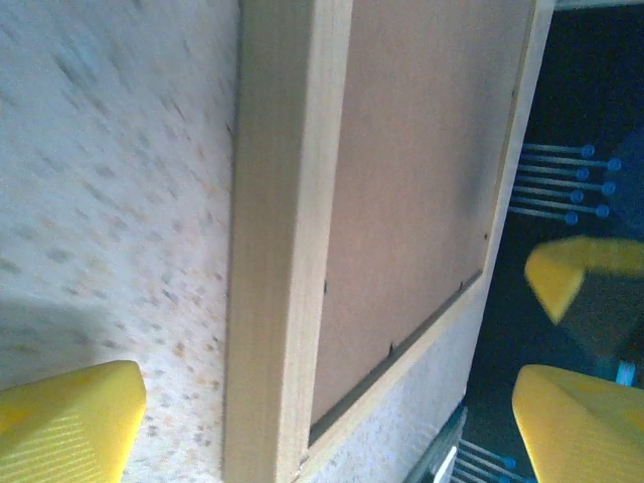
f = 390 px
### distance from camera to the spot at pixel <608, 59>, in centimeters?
Around 60.8 cm.

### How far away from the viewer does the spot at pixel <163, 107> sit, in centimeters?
Around 9.6 cm.

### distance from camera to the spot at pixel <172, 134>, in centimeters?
Around 10.0 cm.

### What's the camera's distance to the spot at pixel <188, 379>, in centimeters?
Around 12.2 cm.

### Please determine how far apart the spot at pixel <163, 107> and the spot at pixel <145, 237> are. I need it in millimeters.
Around 33 mm.

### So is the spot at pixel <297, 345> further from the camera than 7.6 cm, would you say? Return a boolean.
True

